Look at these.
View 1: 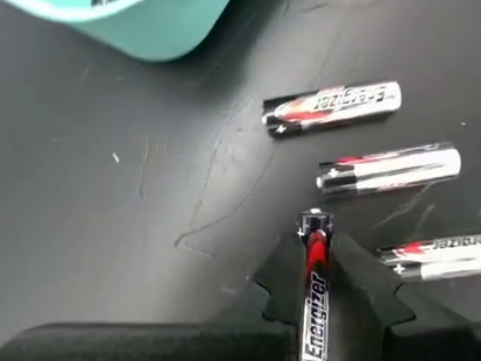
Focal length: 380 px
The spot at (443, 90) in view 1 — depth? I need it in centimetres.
around 14.2 cm

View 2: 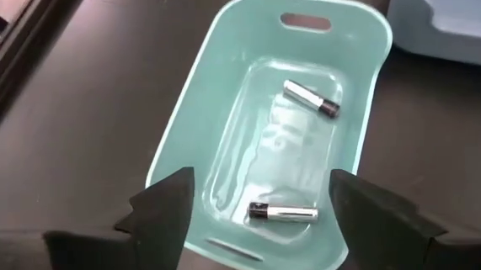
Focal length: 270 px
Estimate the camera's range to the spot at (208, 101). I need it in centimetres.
around 18.1 cm

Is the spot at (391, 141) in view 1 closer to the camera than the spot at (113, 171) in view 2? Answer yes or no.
yes

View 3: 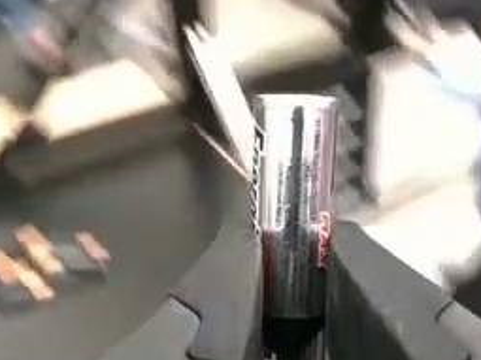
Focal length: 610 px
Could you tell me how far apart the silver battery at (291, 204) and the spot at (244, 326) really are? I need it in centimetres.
around 3.3 cm

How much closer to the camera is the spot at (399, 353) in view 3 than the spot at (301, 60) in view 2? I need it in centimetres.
13.5 cm

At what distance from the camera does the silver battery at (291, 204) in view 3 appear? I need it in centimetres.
around 9.9 cm

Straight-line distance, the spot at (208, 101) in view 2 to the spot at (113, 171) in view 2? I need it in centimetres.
around 9.9 cm

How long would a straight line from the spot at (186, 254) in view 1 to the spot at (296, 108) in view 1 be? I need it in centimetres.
around 7.3 cm

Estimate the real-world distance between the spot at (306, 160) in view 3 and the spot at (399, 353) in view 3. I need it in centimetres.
around 4.0 cm

